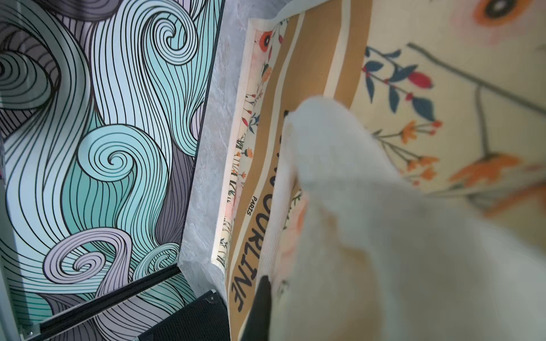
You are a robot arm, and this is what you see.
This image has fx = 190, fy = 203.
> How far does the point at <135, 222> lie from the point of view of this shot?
54.6 cm
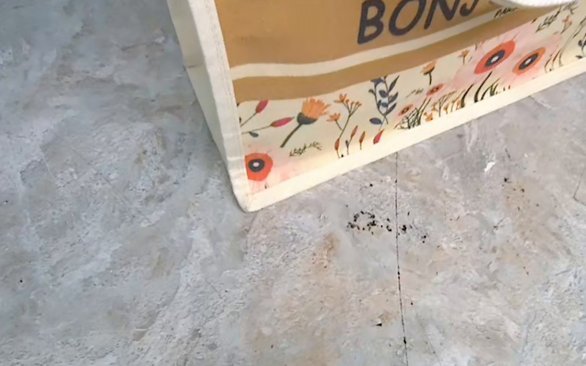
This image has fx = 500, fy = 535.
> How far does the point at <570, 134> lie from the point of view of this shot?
37.9 cm
